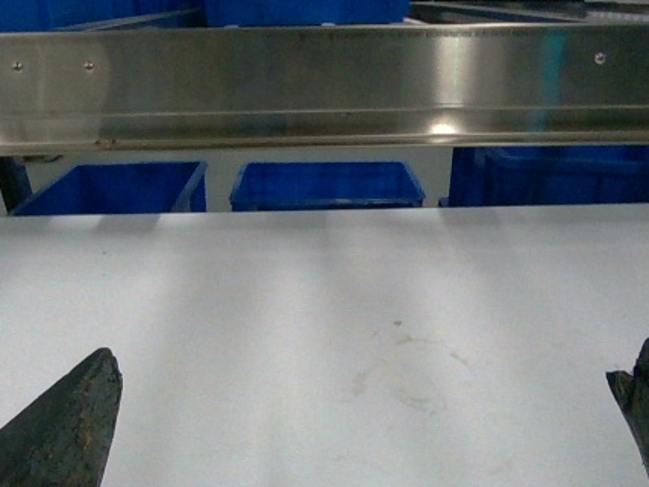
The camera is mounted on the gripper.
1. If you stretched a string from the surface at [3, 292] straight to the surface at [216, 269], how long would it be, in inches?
6.6 in
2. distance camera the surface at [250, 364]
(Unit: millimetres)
413 mm
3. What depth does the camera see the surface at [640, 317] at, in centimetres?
45.4 cm
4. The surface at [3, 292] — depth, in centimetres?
48.8 cm
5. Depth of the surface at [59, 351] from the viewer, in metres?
0.427 m
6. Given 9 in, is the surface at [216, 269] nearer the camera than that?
no
